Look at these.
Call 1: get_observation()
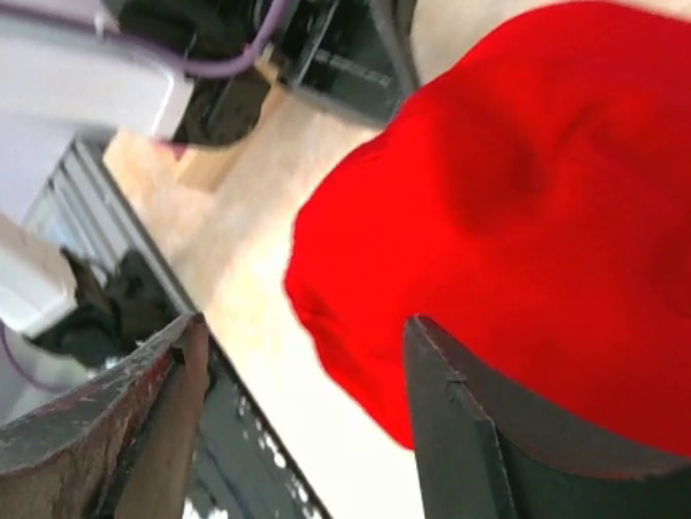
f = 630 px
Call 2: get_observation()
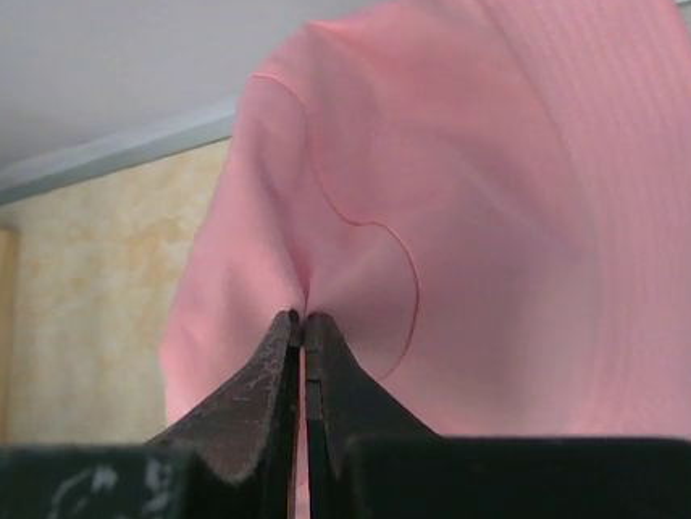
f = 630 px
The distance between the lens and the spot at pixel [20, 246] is 724 mm.
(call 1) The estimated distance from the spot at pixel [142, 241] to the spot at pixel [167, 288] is 76 mm.
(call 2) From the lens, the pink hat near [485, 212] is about 179 mm away.
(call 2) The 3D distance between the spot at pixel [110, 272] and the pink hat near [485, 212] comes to 557 mm.
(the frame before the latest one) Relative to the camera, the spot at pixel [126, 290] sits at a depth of 653 mm.
